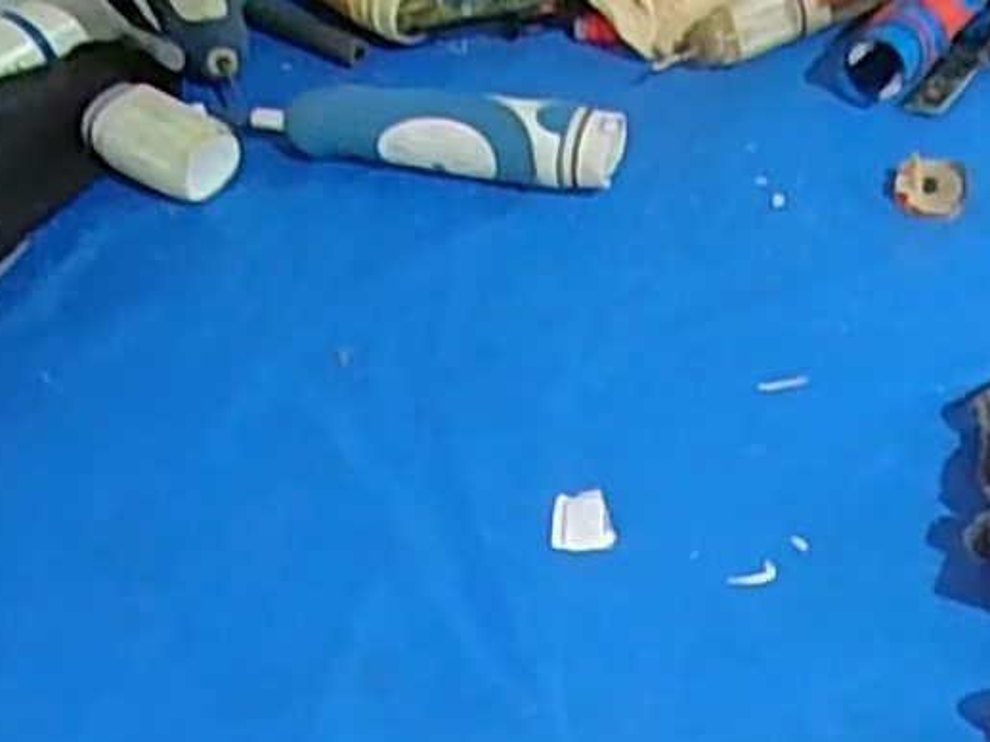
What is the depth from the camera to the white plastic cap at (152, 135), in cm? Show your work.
Edge pixels: (89, 104), (234, 176)
Actual size parallel to the image plane: about 6.3 cm
Apparent size = sqrt((234 - 89)^2 + (176 - 104)^2) = 162 px
Focal length: about 1350 px
Distance = focal length * actual size / apparent size = 1350 * 6.3 / 162 = 52.5 cm
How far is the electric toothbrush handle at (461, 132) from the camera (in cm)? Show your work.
Edge pixels: (246, 115), (626, 151)
Actual size parallel to the image plane: about 14.5 cm
Apparent size = sqrt((626 - 246)^2 + (151 - 115)^2) = 382 px
Distance = focal length * actual size / apparent size = 1350 * 14.5 / 382 = 51.2 cm
